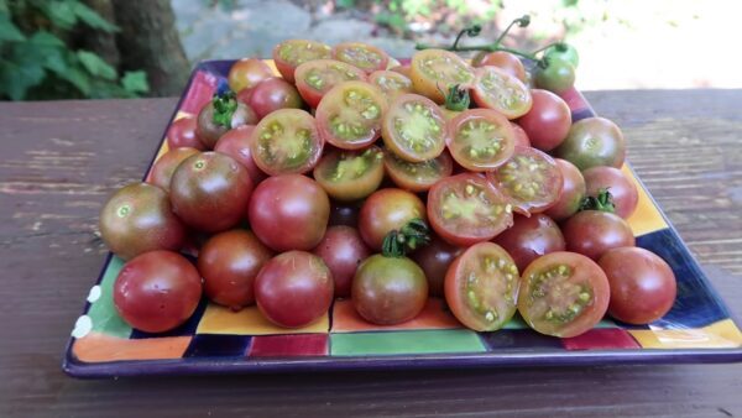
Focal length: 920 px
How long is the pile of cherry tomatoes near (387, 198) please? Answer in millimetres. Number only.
178

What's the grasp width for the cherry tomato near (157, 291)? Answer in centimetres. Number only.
2.9

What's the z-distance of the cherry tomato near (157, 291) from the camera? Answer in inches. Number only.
11.4

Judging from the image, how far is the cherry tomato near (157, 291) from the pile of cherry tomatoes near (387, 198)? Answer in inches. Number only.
3.2

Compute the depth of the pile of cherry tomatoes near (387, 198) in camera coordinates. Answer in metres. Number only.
0.314

